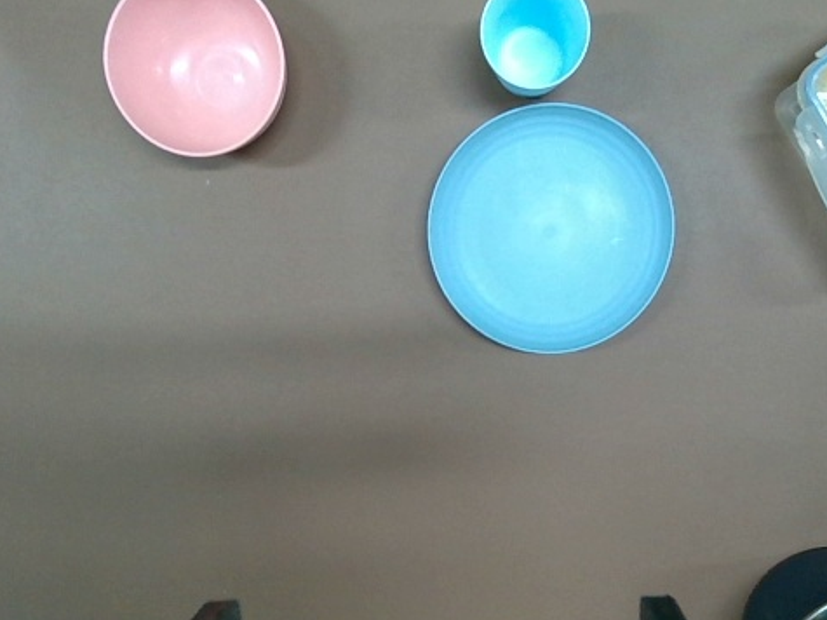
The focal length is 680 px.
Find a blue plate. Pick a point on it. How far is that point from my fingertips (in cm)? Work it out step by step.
Where the fingertips would meet: pixel (443, 606), depth ~ 16.4 cm
Blue plate: pixel (551, 227), depth ~ 56.4 cm
Ahead = object depth - fingertip depth = 56.4 - 16.4 = 40.0 cm
Right of the fingertips ~ 6.3 cm
Down from the fingertips ~ -17.2 cm
Straight-line distance = sqrt(ahead**2 + right**2 + down**2) = sqrt(40.0**2 + 6.3**2 + (-17.2)**2) = 44.0 cm
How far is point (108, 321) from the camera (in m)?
0.583
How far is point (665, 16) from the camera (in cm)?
53.5
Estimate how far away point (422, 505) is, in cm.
60.6
